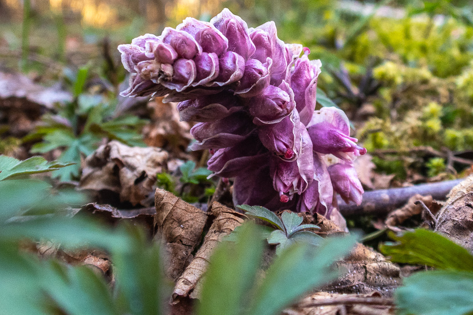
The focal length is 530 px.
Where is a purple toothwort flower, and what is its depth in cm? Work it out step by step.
Pixel: (250, 110)
Edge pixels: (149, 33), (360, 200)
Apparent span = √((360 − 149)² + (200 − 33)²) = 269 px
Physical span ≈ 9.6 cm
Distance = focal length × physical span / apparent span = 530 × 9.6 / 269 = 18.9 cm
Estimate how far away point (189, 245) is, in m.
0.196
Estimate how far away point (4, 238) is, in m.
0.113
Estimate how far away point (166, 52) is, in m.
0.165
